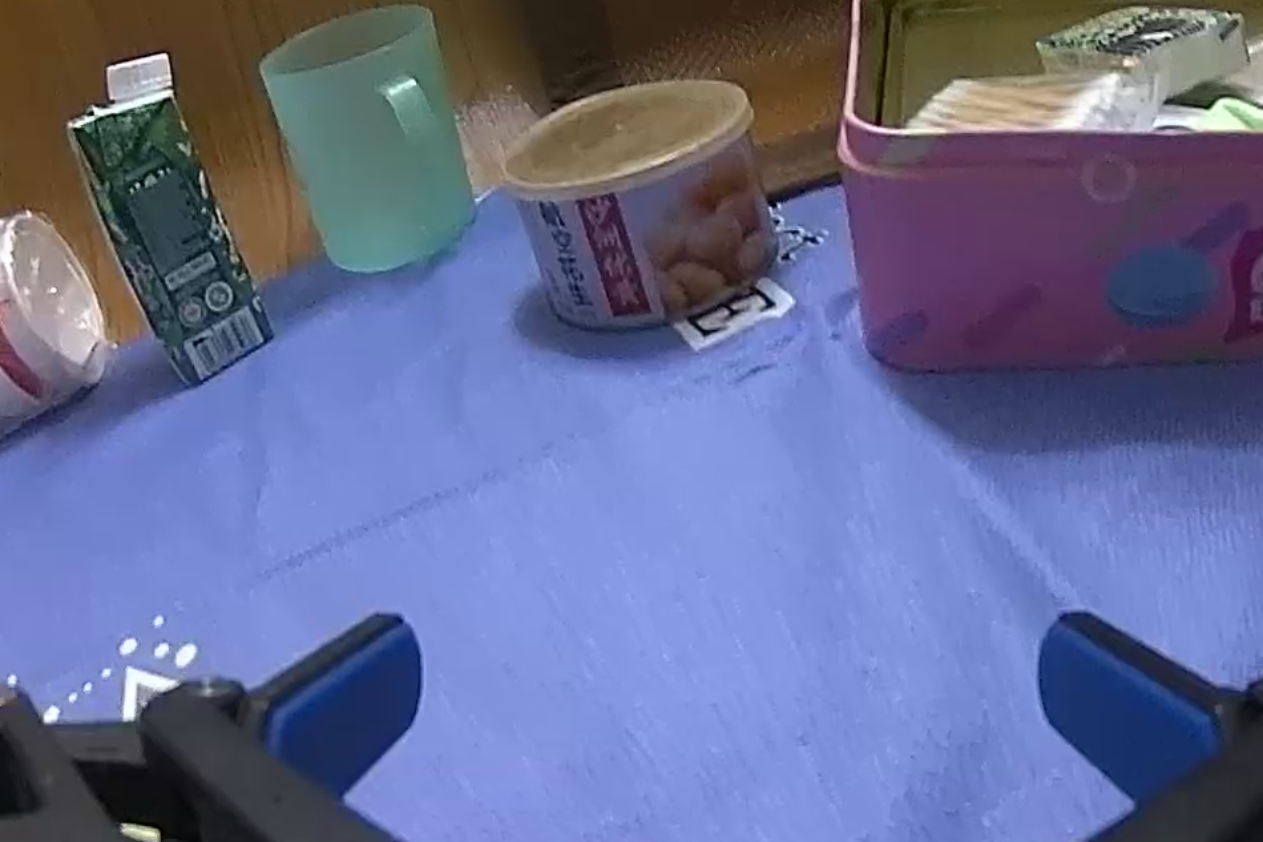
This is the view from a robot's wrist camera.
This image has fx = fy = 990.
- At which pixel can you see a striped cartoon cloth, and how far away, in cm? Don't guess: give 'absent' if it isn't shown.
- absent
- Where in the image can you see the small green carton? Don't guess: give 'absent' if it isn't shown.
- x=168, y=237
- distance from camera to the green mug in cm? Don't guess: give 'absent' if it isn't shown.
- Maybe 36.6 centimetres.
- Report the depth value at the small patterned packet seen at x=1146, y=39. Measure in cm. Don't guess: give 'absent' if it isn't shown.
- Estimated at 32.6 centimetres.
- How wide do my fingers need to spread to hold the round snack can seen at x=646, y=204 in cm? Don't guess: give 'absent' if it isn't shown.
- Something like 7.6 centimetres.
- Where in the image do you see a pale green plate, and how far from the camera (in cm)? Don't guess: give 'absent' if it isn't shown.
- absent
